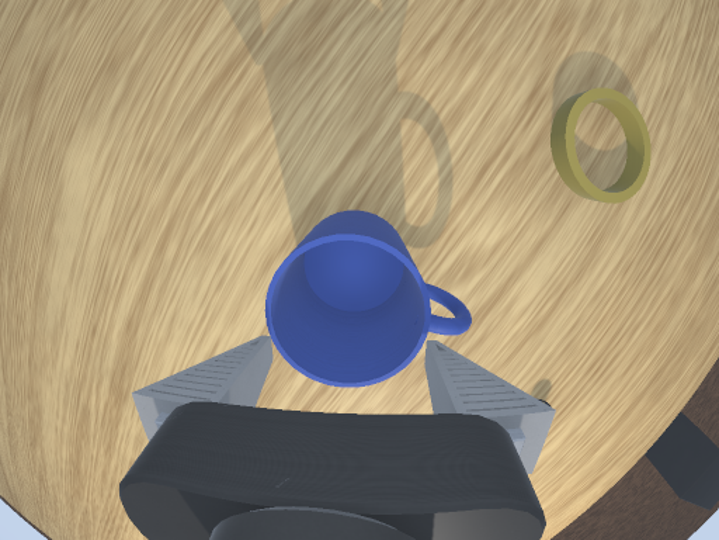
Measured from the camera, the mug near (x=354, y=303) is 27.9 centimeters away.
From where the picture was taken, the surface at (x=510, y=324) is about 28.6 centimeters away.
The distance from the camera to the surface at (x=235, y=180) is 25.9 centimeters.
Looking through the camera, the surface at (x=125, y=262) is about 27.8 centimeters away.
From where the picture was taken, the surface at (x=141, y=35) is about 22.3 centimeters away.
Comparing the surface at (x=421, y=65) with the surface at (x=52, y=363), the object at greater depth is the surface at (x=52, y=363).
